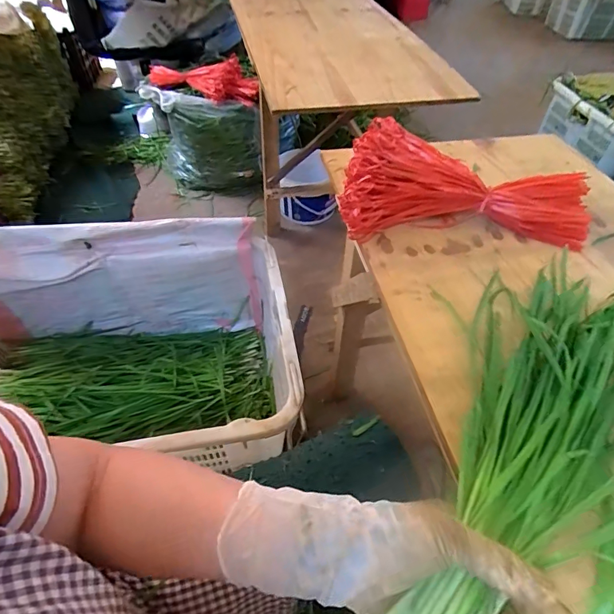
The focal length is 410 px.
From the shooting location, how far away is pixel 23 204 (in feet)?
4.493

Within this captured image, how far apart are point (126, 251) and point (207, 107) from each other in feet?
2.603

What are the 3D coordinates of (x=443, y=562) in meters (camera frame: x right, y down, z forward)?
(0.080, 0.150, 0.242)

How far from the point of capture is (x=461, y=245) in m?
0.554

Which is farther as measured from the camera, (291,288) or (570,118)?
(570,118)

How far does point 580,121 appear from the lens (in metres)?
1.554

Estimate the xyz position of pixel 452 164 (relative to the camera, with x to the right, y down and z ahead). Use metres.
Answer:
(0.206, -0.202, 0.582)

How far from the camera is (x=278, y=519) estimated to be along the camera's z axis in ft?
0.869

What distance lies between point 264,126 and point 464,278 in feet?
2.976

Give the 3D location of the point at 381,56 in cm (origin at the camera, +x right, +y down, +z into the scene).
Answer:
(19.3, -64.5, 105.9)

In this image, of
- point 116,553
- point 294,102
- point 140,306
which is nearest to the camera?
point 116,553

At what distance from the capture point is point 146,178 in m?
1.709

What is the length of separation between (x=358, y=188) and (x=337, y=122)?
73.2 cm

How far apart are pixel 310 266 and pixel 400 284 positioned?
3.019ft

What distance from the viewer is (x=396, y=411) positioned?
1.126m

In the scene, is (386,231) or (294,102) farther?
(294,102)

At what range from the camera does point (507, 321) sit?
0.448 metres

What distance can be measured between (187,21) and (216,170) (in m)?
0.623

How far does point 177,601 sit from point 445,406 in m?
0.314

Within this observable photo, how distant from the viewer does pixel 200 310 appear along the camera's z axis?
1.033 m

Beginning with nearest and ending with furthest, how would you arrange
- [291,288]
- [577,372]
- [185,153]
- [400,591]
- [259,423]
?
1. [400,591]
2. [577,372]
3. [259,423]
4. [291,288]
5. [185,153]

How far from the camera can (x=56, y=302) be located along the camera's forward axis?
3.029ft
